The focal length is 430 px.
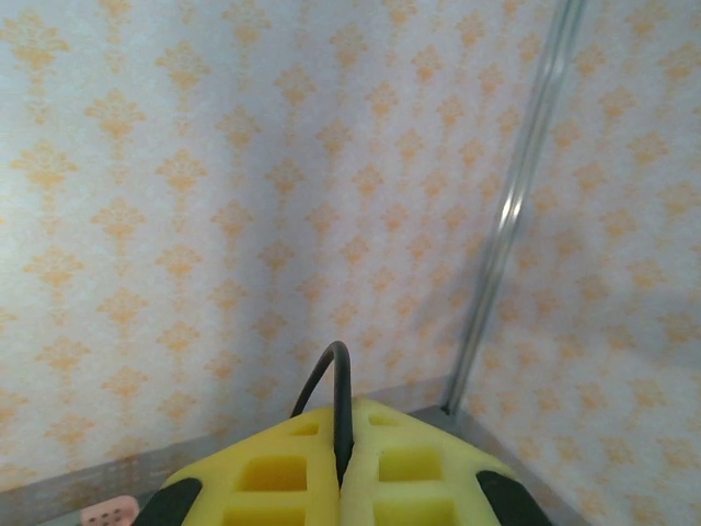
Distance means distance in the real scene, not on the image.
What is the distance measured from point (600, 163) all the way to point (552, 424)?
19.70 inches

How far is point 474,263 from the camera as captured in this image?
0.914m

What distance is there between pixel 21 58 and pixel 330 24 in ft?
1.152

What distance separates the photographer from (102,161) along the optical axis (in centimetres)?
49.4

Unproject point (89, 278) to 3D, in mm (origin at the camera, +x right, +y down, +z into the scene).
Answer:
(-321, 19, 536)

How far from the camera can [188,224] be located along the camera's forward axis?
0.573 metres

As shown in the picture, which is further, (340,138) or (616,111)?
(616,111)

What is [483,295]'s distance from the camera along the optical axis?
0.930 m

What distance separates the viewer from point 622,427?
0.730m

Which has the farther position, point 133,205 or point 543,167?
point 543,167

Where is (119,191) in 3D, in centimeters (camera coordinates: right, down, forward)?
(-27.1, -8.8, 51.6)

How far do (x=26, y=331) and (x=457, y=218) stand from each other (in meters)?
0.703

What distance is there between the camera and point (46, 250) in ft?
1.641

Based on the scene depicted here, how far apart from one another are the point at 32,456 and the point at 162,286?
11.57 inches

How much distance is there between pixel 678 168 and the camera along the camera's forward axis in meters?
0.638

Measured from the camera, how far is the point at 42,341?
53.7 centimetres

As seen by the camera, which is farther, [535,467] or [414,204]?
[535,467]
